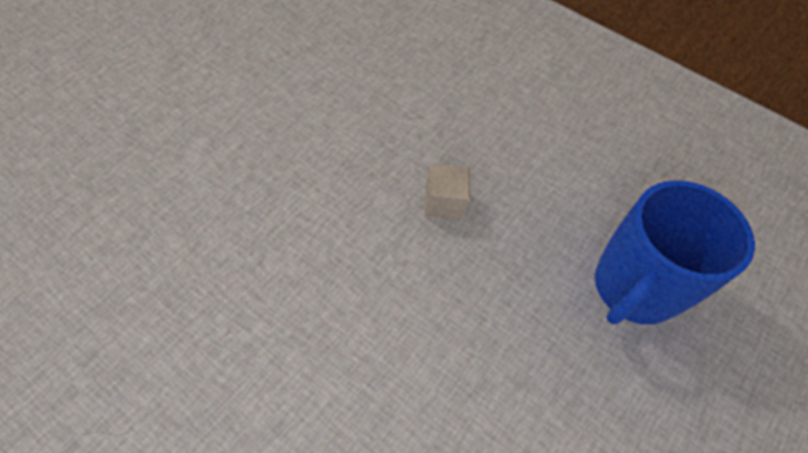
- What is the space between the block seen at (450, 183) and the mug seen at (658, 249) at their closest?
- 108 mm.
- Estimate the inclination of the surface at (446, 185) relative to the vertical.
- 90 degrees.
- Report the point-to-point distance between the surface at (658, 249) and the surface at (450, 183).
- 173 mm.
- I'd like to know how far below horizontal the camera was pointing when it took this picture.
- 58 degrees.
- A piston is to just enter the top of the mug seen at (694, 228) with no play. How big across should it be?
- 69 mm.
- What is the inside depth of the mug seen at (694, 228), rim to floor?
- 81 mm.
